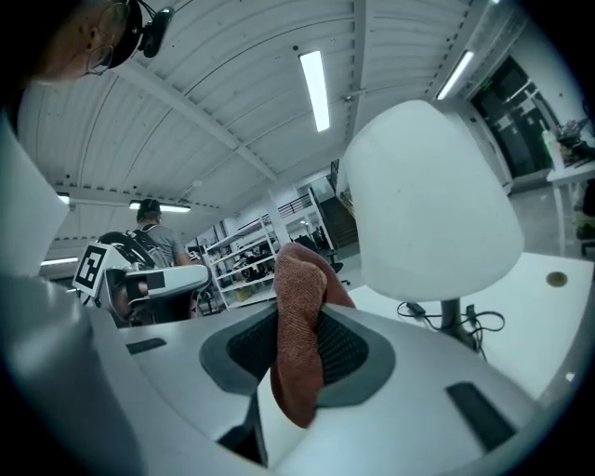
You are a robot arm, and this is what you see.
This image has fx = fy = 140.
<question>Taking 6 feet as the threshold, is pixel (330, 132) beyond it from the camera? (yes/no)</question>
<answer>yes</answer>
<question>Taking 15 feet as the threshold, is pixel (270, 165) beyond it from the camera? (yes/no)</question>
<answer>no</answer>
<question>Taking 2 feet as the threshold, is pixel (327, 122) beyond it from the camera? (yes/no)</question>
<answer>yes</answer>
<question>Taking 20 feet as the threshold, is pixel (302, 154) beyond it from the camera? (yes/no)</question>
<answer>no</answer>
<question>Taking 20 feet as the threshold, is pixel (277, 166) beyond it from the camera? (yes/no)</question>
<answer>no</answer>
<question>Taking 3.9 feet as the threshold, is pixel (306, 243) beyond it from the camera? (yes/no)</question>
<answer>yes</answer>
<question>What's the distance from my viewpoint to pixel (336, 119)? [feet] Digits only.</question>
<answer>7.1</answer>
